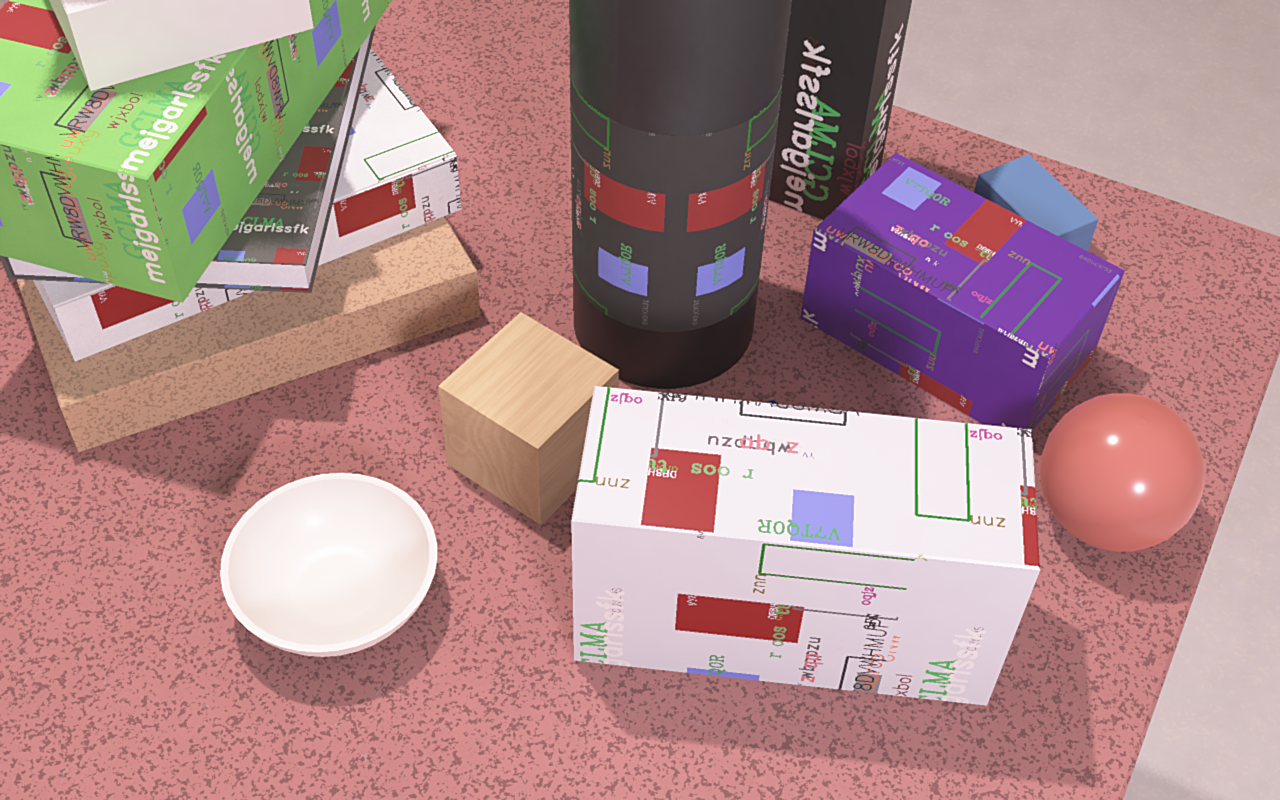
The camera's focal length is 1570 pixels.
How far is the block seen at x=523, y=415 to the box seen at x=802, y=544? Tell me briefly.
Approximately 5.8 inches.

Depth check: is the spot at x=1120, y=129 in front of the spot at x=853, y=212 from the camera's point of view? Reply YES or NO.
NO

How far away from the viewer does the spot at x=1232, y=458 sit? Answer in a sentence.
It's roughly 28.3 inches from the lens.

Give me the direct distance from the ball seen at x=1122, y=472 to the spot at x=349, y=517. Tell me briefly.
Close to 12.7 inches.

